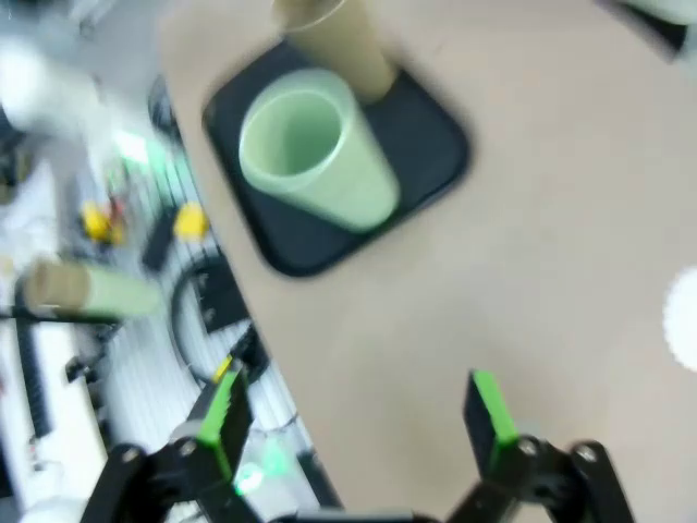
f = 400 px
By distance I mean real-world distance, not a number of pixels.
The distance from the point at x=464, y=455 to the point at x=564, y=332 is 15 centimetres.
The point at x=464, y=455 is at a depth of 33 centimetres.
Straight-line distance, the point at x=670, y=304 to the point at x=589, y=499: 32 centimetres.
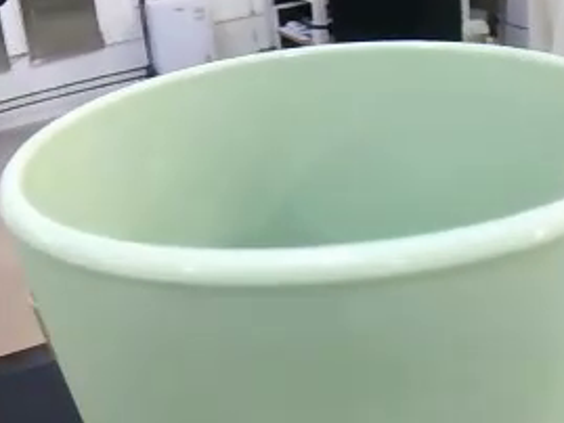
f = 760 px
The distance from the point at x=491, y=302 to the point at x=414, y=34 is 232 centimetres.
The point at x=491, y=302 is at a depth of 6 centimetres.
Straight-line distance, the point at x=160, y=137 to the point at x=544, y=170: 6 centimetres.
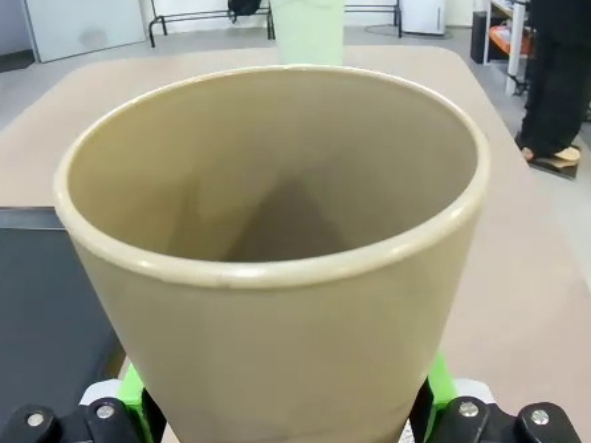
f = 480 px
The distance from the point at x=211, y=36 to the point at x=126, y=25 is 77 centimetres.
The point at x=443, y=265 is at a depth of 7 centimetres.
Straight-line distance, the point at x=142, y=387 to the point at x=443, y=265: 8 centimetres.
